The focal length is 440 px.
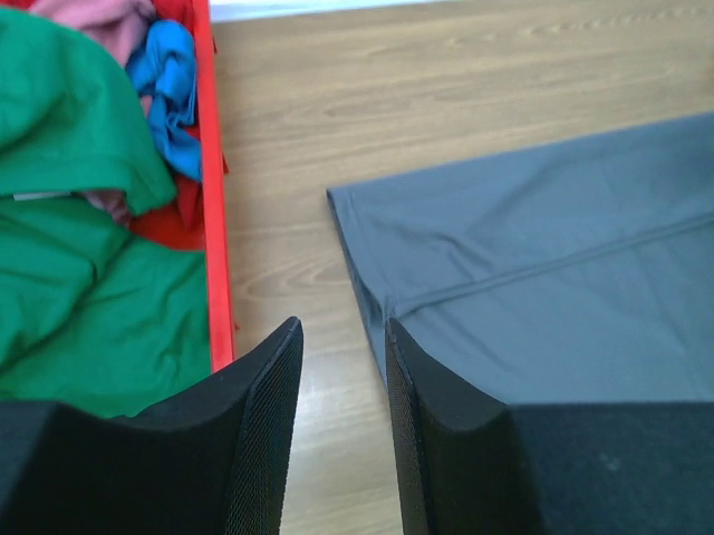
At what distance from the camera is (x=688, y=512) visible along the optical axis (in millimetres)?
28

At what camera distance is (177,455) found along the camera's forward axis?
50mm

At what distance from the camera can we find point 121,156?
27.9cm

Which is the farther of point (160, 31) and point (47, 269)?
point (160, 31)

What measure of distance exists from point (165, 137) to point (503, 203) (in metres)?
0.295

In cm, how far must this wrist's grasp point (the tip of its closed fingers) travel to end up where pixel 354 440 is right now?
20.8

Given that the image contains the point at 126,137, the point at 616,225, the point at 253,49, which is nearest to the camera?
the point at 126,137

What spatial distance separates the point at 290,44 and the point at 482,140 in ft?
0.749

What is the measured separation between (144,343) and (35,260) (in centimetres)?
9.1

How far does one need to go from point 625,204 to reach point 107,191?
1.461ft

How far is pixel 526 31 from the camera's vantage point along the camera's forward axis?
1.607 ft

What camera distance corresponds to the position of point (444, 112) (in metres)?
0.442

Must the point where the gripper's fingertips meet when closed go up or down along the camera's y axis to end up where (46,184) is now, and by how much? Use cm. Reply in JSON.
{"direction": "up", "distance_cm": 7.3}

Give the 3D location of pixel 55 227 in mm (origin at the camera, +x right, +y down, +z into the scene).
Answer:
(-203, -30, 288)

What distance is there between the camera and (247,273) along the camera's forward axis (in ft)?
1.210

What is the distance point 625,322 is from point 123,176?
40.5 cm

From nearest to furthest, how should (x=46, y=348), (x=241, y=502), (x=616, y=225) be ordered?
(x=241, y=502)
(x=46, y=348)
(x=616, y=225)

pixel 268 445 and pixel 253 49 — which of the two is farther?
pixel 253 49

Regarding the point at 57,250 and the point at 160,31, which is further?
the point at 160,31

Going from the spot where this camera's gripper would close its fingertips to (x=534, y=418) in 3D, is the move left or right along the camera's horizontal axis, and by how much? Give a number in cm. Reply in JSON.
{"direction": "right", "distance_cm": 1.9}

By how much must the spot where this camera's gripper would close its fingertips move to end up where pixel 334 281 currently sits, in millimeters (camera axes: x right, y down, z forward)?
(-15, -12, 222)

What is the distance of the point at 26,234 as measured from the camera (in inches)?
11.20

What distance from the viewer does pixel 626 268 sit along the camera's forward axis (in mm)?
389

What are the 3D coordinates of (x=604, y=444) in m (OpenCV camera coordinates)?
(0.017, 0.012, 0.031)

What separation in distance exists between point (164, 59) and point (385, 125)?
20.3 cm

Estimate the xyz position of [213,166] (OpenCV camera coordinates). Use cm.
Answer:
(-10.6, -7.7, 31.4)

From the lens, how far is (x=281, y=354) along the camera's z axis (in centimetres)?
10.8
